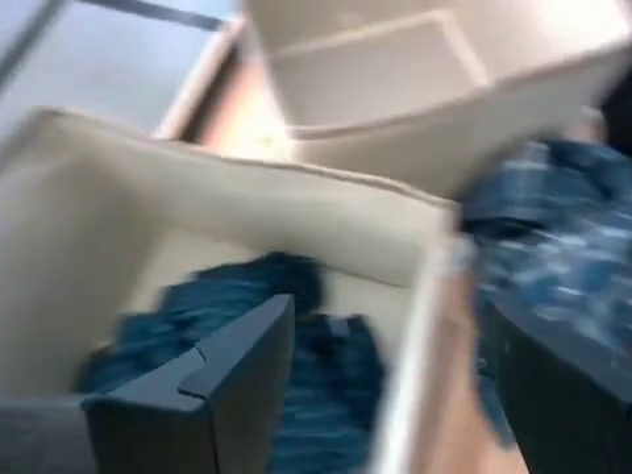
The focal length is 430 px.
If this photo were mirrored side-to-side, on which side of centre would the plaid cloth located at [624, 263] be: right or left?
Left.
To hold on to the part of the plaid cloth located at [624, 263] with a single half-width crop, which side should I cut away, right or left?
Left.
